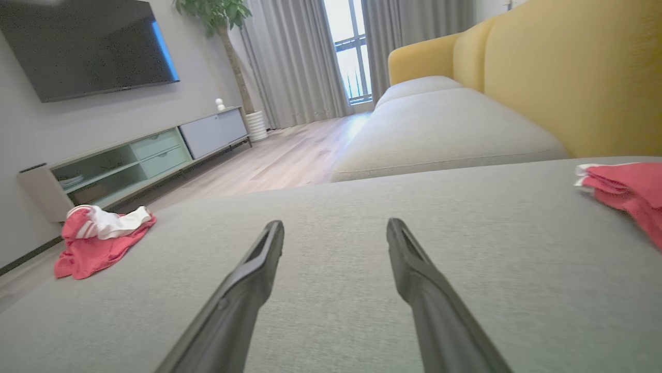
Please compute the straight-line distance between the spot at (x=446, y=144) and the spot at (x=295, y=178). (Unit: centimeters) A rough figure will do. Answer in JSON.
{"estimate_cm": 126}
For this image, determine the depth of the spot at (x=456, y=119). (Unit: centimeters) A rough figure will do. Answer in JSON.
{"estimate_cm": 78}
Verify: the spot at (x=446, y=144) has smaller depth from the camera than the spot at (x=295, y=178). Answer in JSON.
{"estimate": true}
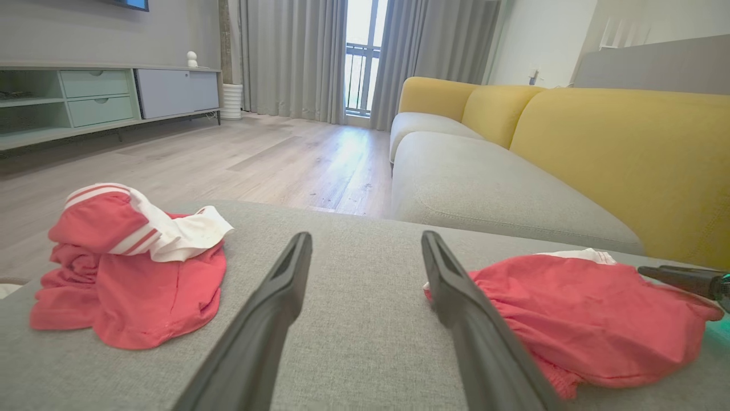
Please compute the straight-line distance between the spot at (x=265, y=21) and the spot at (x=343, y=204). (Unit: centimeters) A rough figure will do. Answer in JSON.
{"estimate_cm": 312}
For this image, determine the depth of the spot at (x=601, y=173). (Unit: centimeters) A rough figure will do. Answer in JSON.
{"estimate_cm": 85}
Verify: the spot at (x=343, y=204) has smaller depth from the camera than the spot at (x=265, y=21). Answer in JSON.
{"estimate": true}
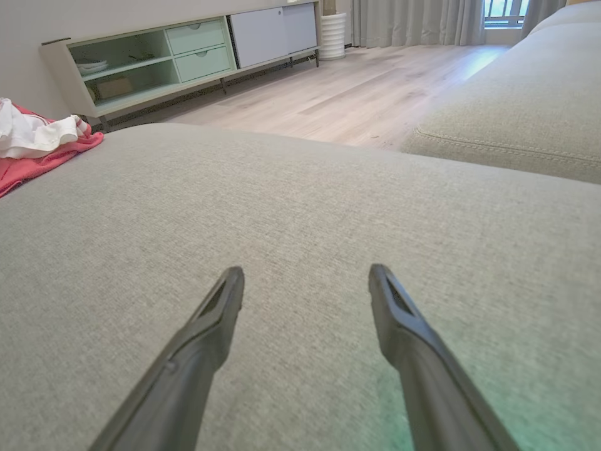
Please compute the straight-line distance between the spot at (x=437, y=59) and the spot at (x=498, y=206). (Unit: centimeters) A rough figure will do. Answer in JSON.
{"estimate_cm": 290}
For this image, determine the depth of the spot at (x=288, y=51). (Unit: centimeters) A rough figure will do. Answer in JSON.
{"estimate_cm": 256}
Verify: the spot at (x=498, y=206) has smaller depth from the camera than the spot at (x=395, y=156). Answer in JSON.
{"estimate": true}
